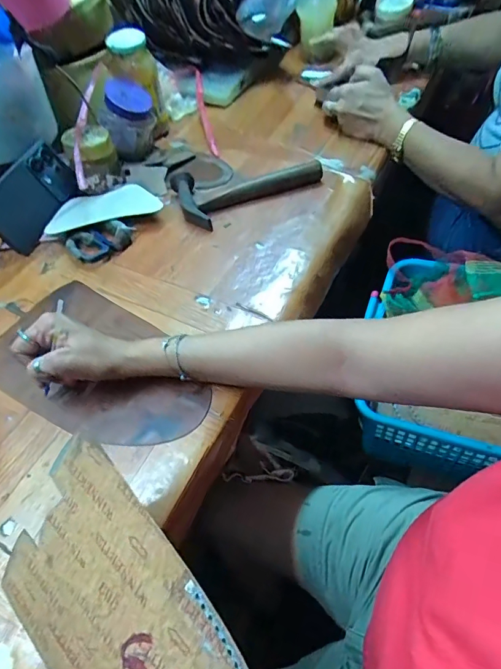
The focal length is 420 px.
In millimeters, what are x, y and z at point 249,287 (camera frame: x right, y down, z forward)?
(0, -54, 538)

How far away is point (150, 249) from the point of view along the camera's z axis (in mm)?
605

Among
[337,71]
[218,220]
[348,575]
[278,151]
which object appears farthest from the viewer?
[337,71]

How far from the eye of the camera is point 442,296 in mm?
646

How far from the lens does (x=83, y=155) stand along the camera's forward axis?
25.68 inches

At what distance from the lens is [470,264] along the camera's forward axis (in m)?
0.61

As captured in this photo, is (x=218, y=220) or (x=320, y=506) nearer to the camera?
(x=320, y=506)

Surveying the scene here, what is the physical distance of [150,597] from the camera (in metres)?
0.25

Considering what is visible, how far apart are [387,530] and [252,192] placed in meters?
0.49

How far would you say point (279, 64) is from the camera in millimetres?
920

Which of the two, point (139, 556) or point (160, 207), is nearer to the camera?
point (139, 556)

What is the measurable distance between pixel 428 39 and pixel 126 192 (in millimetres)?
581

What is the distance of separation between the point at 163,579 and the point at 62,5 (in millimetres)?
810

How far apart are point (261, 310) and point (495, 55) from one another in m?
0.74

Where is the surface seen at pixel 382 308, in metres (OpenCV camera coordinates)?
(0.204, -0.036, 0.655)

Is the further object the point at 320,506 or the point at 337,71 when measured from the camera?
the point at 337,71

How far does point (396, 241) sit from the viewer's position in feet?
2.21

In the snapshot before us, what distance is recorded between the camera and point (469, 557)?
0.753ft

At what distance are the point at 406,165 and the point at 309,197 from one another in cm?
17.8

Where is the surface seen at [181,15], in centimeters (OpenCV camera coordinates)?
(-12.4, -57.4, 86.7)

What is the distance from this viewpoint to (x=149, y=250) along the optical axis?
1.988ft

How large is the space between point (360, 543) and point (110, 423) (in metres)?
0.33

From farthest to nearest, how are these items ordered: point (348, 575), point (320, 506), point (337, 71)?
1. point (337, 71)
2. point (320, 506)
3. point (348, 575)
